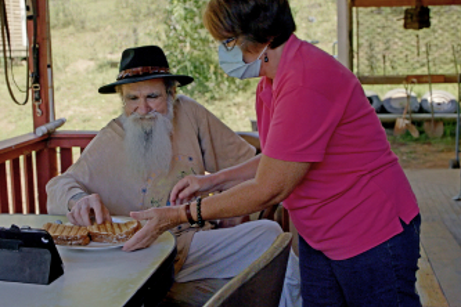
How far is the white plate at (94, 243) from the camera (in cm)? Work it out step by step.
Edge pixels: (61, 245), (136, 221)
Actual size ≈ 23.6 cm
Size in pixels = √((136 − 61)² + (245 − 221)²) = 79 px
Focal length ≈ 550 px
Depth = focal length × actual size / size in pixels = 550 × 23.6 / 79 = 164.3 cm
